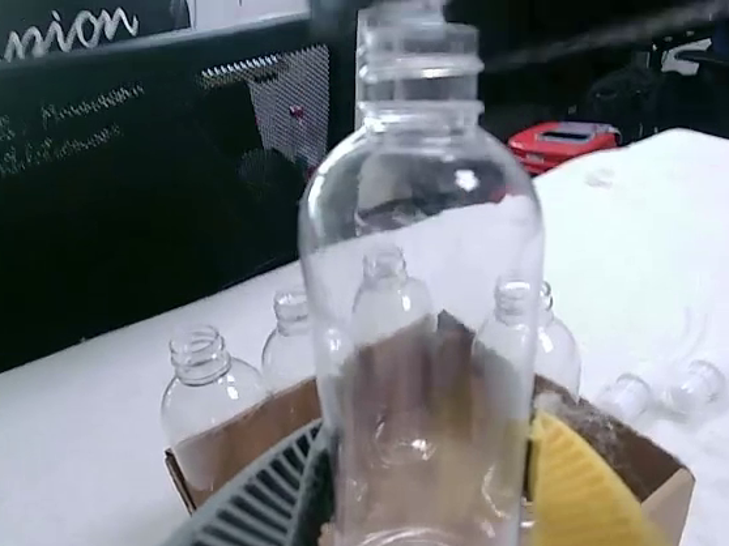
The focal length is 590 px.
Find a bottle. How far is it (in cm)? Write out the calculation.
Position in the image: (213, 388)
Opposite edges: (163, 403), (244, 413)
Span in the image = √((244 − 163)² + (413 − 403)²) = 82 px
Real span ≈ 3.0 cm
Depth = focal length × real span / span in the image = 590 × 3.0 / 82 = 21.6 cm
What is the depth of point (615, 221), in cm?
50.3
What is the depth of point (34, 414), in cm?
37.2
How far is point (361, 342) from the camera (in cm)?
11.4
